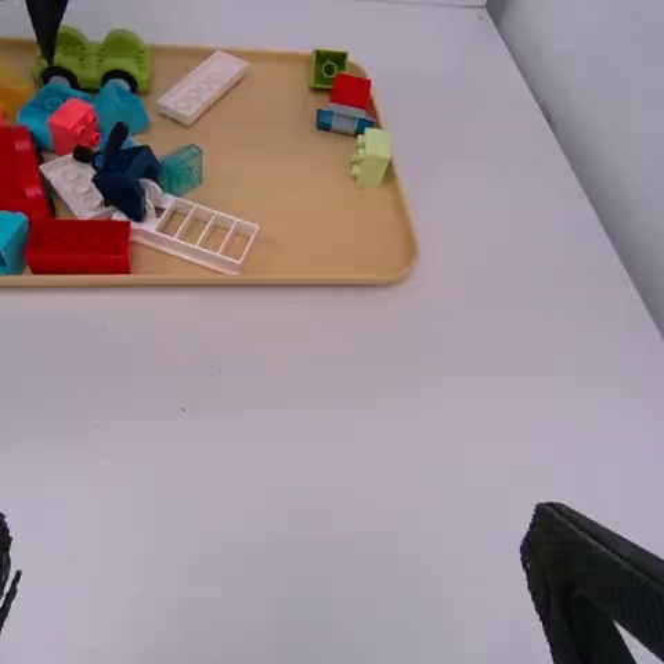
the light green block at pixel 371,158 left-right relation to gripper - right
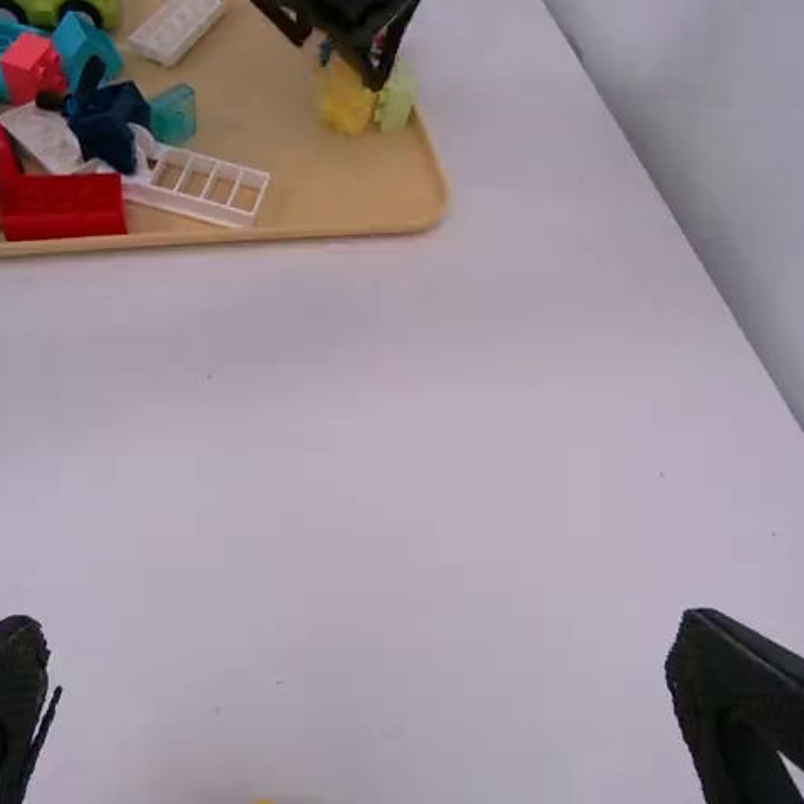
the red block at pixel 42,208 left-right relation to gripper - left
